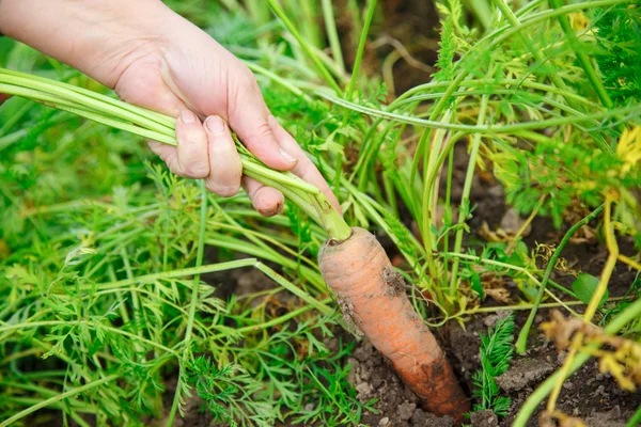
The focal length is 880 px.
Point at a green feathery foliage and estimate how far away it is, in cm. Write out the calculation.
Position in the image: (495, 366)
Edge pixels: (486, 409), (502, 318)
Size in pixels = √((502 - 486)² + (409 - 318)²) = 92 px
Physical size ≈ 5.9 cm
Distance from the camera = focal length × physical size / size in pixels = 880 × 5.9 / 92 = 56.4 cm
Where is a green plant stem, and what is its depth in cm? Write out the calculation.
Position in the image: (467, 195)
Edge pixels: (450, 294), (484, 95)
Size in pixels = √((484 - 450)² + (294 - 95)²) = 202 px
Physical size ≈ 12.8 cm
Distance from the camera = focal length × physical size / size in pixels = 880 × 12.8 / 202 = 55.8 cm
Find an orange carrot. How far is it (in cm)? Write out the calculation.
Position in the image: (391, 319)
Edge pixels: (329, 240), (459, 422)
Size in pixels = √((459 - 329)² + (422 - 240)²) = 224 px
Physical size ≈ 14.5 cm
Distance from the camera = focal length × physical size / size in pixels = 880 × 14.5 / 224 = 57.0 cm
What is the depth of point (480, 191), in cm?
70.7
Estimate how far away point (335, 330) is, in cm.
64.3
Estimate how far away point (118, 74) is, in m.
0.59
